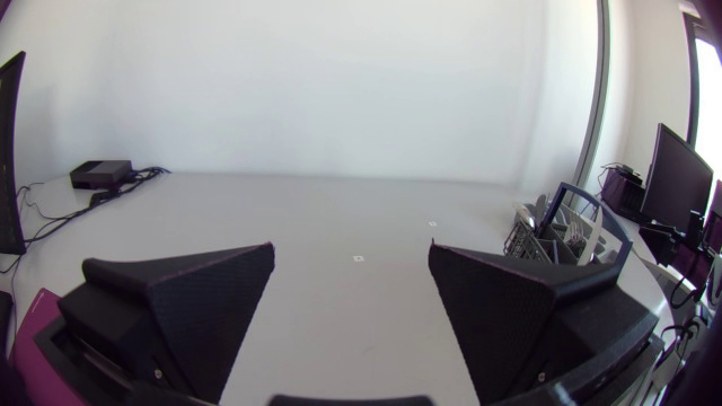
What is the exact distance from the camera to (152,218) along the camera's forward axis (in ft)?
1.47

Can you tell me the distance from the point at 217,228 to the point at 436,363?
458 mm

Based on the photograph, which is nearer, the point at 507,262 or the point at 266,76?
the point at 507,262

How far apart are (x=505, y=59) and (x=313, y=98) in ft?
2.33

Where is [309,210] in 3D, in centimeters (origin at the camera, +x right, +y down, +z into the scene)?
(-9.4, 6.1, 58.6)

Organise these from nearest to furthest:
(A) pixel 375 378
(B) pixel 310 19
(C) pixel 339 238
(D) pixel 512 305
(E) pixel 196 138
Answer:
1. (D) pixel 512 305
2. (A) pixel 375 378
3. (C) pixel 339 238
4. (B) pixel 310 19
5. (E) pixel 196 138

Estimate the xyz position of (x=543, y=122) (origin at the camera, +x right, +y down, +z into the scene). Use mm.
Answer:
(849, -272, 870)

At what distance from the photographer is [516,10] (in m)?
0.65

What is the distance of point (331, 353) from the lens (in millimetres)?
264

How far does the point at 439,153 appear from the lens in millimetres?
838

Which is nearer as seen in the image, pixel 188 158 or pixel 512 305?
pixel 512 305

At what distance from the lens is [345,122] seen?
738 millimetres

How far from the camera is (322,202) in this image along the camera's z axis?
63.2 cm

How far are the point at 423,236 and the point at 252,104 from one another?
0.57 meters

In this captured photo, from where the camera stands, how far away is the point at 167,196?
542 mm

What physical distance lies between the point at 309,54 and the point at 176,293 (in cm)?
70.7

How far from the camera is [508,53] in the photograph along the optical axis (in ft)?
2.37

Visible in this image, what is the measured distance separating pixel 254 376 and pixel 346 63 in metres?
0.72

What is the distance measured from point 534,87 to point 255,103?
1042mm

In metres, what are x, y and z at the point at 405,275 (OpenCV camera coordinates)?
(0.095, 0.158, 0.415)

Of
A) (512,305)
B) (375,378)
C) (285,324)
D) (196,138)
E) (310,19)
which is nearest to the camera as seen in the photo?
(512,305)

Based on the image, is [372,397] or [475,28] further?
[475,28]

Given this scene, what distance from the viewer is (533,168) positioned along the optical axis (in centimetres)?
95.9
